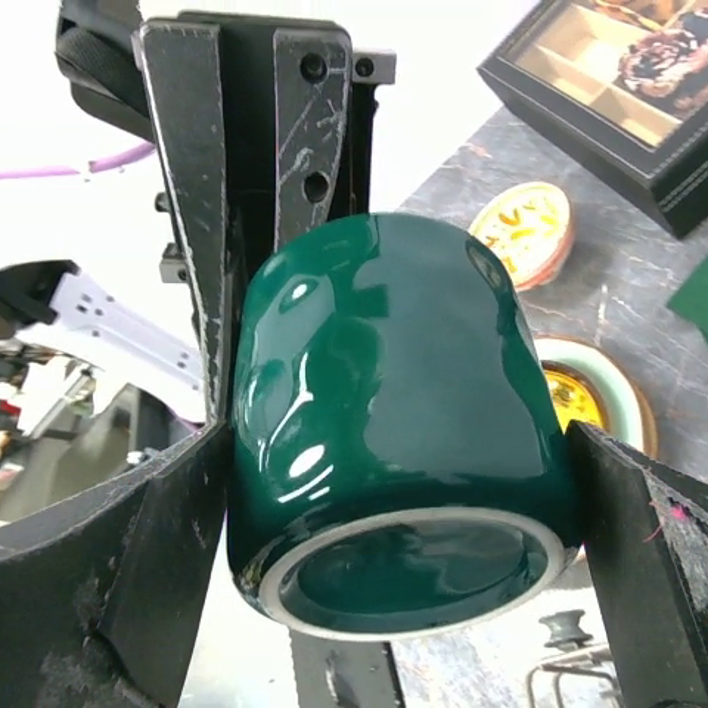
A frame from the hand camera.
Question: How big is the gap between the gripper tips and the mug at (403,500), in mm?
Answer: Around 43 mm to the mug at (403,500).

